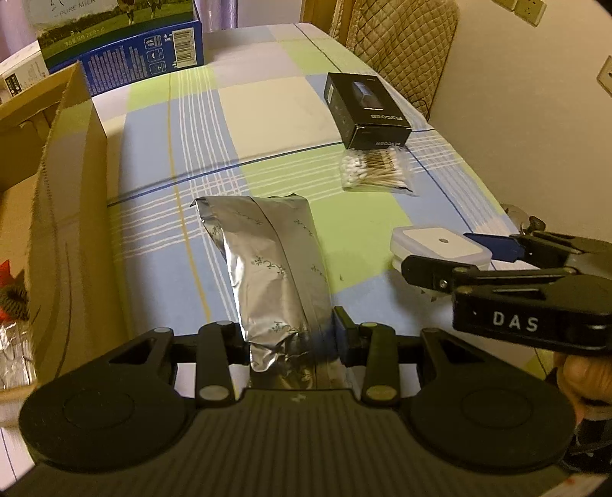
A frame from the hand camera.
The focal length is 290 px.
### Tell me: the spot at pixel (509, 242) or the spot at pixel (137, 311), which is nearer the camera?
spot at pixel (509, 242)

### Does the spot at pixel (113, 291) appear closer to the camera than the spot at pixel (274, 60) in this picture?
Yes

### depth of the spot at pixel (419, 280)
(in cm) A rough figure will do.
17

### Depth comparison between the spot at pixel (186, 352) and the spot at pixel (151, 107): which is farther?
spot at pixel (151, 107)

